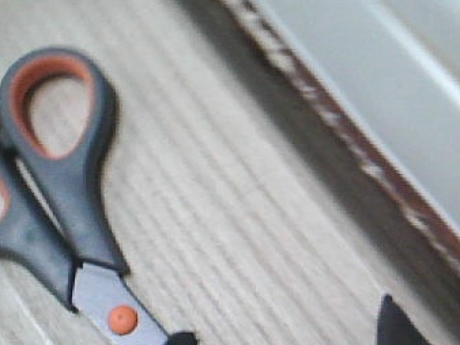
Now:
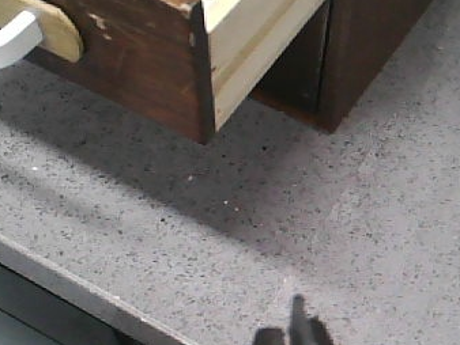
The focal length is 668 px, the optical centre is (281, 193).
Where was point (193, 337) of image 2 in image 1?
out of view
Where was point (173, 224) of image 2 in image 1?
out of view
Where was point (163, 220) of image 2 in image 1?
out of view
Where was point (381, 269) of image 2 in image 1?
out of view
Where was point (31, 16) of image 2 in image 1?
out of view
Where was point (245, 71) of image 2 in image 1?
out of view
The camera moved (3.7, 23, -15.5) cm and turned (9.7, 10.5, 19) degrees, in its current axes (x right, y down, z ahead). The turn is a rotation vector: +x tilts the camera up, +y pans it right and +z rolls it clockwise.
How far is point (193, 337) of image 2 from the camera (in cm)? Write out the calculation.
Match in image 1: out of view, so can't triangulate
Estimated depth ~ 36.1 cm
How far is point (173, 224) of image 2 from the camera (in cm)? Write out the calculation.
Match in image 1: out of view, so can't triangulate
Estimated depth ~ 40.3 cm
